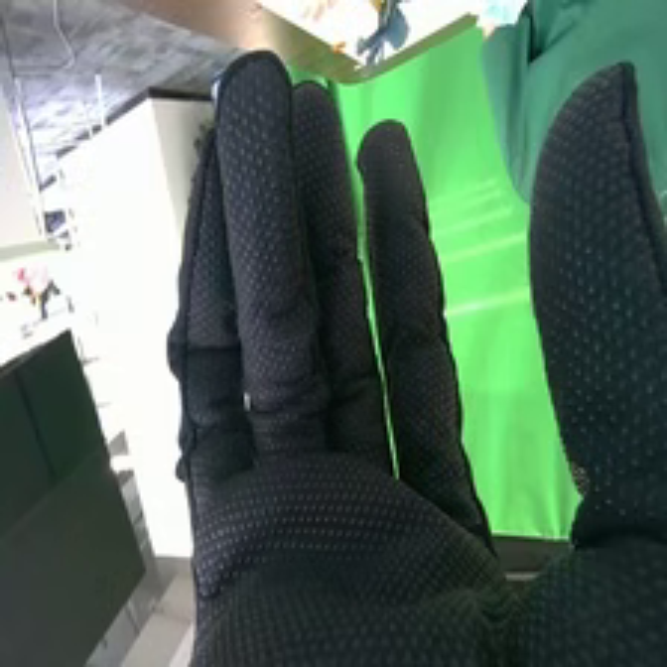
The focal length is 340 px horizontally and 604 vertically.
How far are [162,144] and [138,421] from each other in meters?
1.19

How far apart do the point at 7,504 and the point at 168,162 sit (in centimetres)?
185.2

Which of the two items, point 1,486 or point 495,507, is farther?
point 495,507

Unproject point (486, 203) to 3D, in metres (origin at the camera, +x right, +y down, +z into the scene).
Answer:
(0.550, -0.263, 1.229)

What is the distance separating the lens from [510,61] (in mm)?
725

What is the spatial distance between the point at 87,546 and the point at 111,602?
0.08 m

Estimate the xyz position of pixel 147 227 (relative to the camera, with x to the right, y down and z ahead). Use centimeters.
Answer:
(-125.5, -38.5, 221.3)

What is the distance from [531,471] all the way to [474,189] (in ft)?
2.21

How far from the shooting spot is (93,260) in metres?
2.36

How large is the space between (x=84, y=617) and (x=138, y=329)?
202.8 centimetres

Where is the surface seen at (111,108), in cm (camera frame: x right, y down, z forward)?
(-136.6, -75.9, 201.9)

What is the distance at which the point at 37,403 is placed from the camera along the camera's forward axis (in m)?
0.58

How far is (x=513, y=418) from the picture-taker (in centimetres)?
132.4

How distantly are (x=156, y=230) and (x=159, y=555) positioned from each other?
1.51 meters

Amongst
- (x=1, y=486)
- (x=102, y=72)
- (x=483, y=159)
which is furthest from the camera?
(x=102, y=72)

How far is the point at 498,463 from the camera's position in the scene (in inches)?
53.89

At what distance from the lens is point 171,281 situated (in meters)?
2.24

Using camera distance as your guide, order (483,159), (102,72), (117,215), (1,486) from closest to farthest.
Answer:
(1,486), (483,159), (102,72), (117,215)

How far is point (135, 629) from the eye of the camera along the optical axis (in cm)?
239.9

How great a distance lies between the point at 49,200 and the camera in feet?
7.73

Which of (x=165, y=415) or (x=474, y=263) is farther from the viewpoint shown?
(x=165, y=415)

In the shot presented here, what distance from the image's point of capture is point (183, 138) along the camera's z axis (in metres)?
2.19

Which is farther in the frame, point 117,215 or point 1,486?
point 117,215
